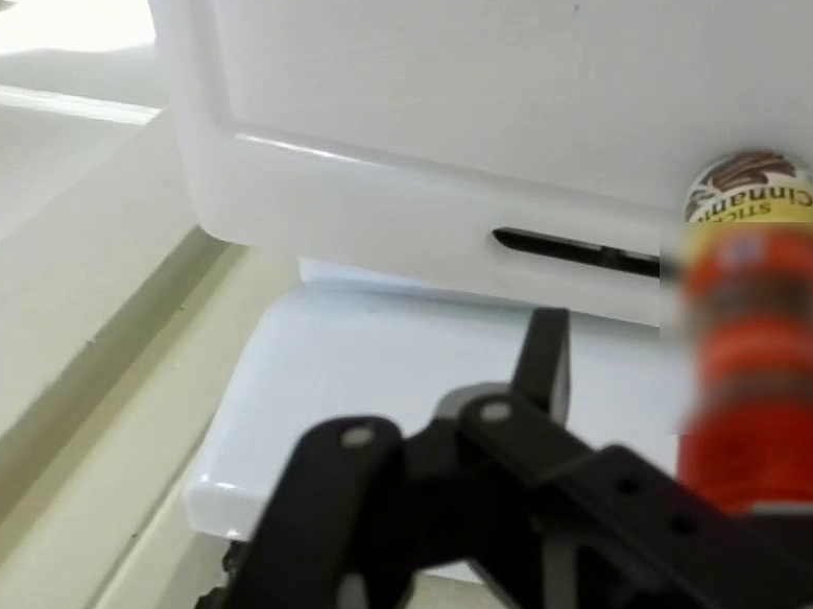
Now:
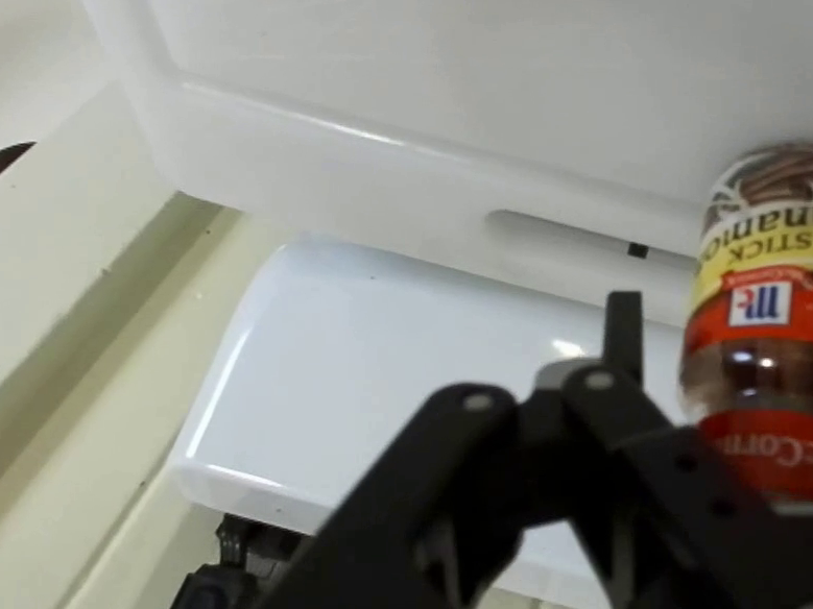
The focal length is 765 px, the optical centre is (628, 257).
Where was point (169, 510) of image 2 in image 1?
[164, 555]
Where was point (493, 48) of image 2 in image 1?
[508, 88]
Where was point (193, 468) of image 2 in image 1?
[208, 493]
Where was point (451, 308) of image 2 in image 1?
[443, 335]
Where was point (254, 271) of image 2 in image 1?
[231, 339]
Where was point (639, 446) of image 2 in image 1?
on the gripper
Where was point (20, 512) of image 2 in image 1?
[9, 570]
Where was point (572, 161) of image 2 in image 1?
[565, 178]
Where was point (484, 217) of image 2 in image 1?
[487, 235]
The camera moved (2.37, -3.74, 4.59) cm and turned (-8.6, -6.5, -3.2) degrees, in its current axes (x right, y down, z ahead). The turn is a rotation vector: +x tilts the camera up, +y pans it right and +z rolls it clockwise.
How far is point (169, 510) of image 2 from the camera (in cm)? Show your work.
Same point in image 1: (164, 555)
Lens distortion: small
Without the rotation = (164, 555) rotated by (8.6, 6.5, 3.2) degrees = (280, 395)
Shift in y = 395 - 510 = -115 px
Pixels from centre = 395 - 257 = 138 px
Depth = (focal length * move down - pixels from centre * move ahead) / shift = (765 * (-3.74) - 138 * 4.59) / (-115) = (-2861.1 - 633.42) / (-115) = -3494.52 / (-115) = 30.4 cm
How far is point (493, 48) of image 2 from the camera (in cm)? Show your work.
Same point in image 1: (508, 88)
Lens distortion: small
Without the rotation = (508, 88) rotated by (8.6, 6.5, 3.2) degrees = (606, -39)
Shift in x = 606 - 493 = 113 px
Pixels from centre = 606 - 628 = -22 px
Depth = (focal length * move right - pixels from centre * move ahead) / shift = (765 * 2.37 - (-22) * 4.59) / 113 = (1813.05 - (-100.98)) / 113 = 1914.03 / 113 = 16.9 cm
